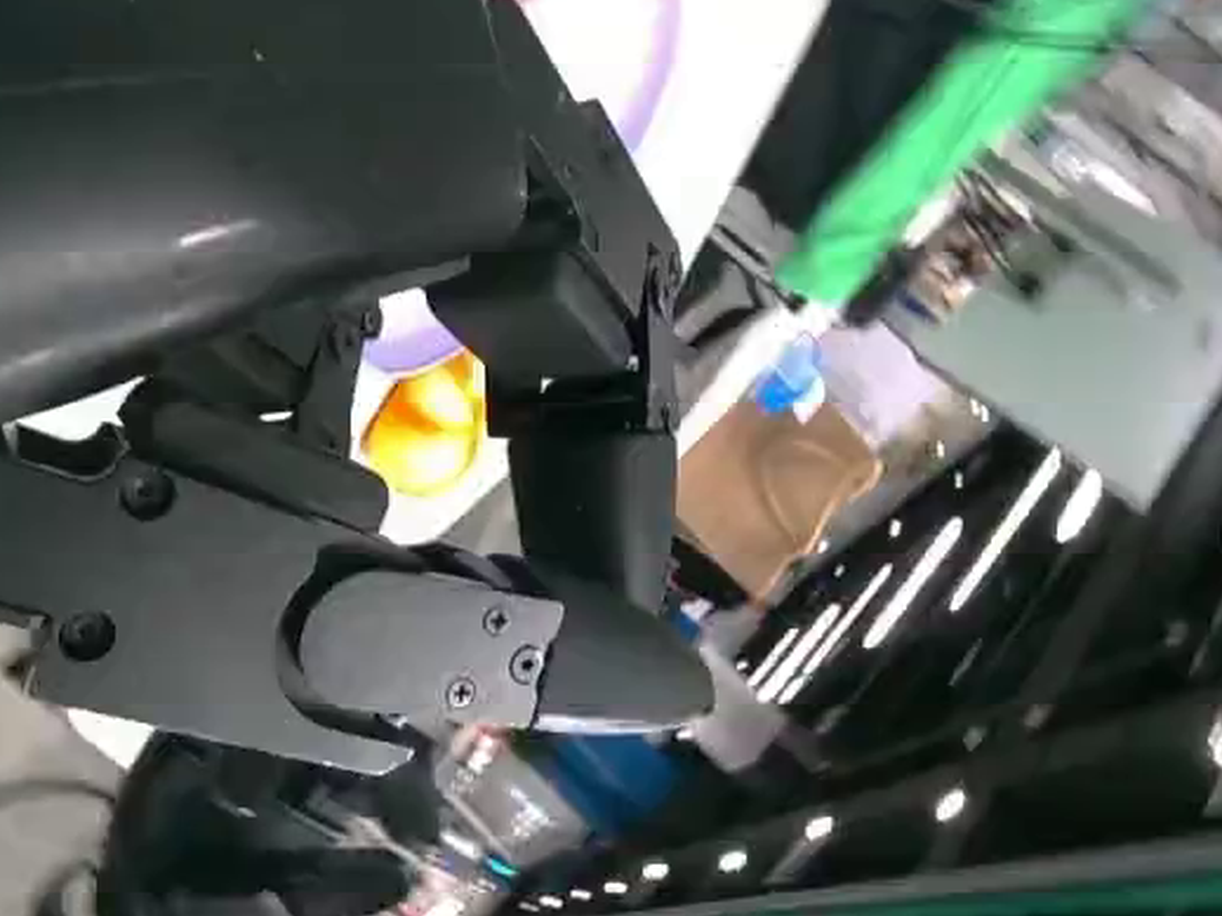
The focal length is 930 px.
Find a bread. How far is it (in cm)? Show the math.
Pixel: (427, 420)
Endpoints: (387, 395), (479, 452)
Apparent size = sqrt((479 - 387)^2 + (452 - 395)^2) = 108 px
True size ≈ 6.2 cm
Depth = focal length * true size / apparent size = 930 * 6.2 / 108 = 53.4 cm
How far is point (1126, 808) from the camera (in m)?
3.126
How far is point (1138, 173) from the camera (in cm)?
440.2
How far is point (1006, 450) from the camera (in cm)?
555.8
